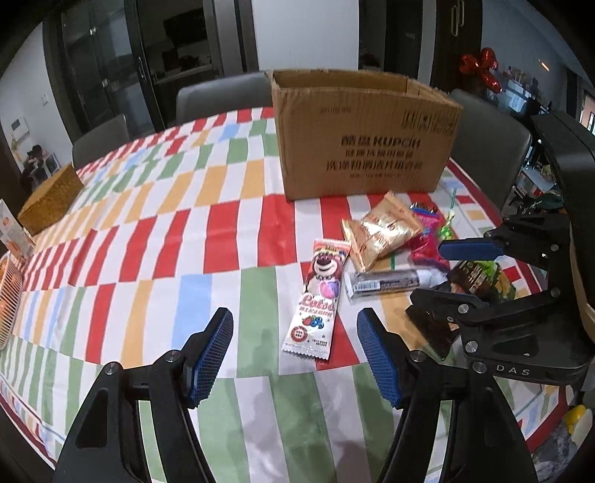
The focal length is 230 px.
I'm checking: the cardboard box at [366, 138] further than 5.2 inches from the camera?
yes
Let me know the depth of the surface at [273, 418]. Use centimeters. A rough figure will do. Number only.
15
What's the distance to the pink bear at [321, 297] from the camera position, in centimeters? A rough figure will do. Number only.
20
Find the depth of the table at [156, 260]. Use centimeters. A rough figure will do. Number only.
25
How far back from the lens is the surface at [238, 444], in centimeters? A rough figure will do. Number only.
13
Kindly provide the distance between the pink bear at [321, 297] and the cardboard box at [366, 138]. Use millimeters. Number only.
179
